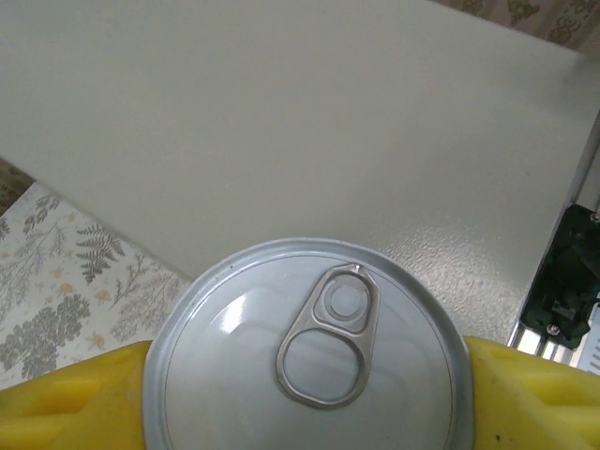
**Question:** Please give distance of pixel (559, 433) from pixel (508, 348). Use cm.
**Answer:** 2.6 centimetres.

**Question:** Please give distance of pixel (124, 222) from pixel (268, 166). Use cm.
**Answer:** 7.5 centimetres.

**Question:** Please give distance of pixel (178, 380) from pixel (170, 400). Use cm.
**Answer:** 0.4 centimetres.

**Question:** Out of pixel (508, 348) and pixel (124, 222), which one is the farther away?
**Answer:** Pixel (124, 222).

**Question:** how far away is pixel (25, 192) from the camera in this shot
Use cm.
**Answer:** 58.8 centimetres.

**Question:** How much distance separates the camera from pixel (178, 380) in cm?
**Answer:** 7.8 centimetres.

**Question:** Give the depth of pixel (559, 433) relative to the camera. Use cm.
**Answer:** 5.8 centimetres.

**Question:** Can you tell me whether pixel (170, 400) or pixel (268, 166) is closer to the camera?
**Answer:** Pixel (170, 400).

